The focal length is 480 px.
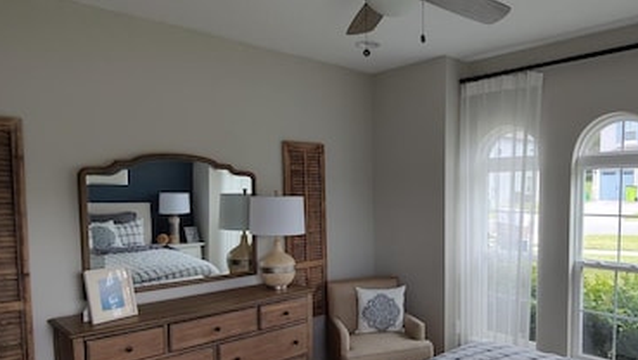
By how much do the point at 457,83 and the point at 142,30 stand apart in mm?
2280

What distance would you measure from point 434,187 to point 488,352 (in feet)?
5.38

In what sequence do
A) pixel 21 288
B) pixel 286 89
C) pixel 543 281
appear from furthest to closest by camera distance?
pixel 286 89 → pixel 543 281 → pixel 21 288

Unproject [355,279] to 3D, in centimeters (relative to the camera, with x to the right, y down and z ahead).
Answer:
(33, 87, 414)

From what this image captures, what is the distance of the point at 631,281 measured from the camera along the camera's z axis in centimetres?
298

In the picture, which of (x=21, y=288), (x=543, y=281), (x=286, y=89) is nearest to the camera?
(x=21, y=288)

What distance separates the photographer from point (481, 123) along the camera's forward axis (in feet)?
12.4

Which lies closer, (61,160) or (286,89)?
(61,160)

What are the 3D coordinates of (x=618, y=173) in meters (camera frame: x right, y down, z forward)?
(2.08, -0.05, 3.08)

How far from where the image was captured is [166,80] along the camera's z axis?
134 inches

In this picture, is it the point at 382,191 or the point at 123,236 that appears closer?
the point at 123,236

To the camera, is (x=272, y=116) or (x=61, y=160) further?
(x=272, y=116)

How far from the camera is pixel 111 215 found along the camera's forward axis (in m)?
3.18

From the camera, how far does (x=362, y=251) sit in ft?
14.4

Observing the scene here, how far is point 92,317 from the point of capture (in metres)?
2.84

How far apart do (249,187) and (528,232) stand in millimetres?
2115

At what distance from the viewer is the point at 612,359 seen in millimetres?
3057

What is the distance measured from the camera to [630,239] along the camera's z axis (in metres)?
3.00

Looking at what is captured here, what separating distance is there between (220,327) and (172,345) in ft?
0.96

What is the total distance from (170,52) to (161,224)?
43.5 inches

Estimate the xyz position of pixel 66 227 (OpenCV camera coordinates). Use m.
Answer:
(-1.39, 0.29, 3.02)

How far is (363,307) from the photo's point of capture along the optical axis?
383cm

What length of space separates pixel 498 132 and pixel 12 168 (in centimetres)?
311
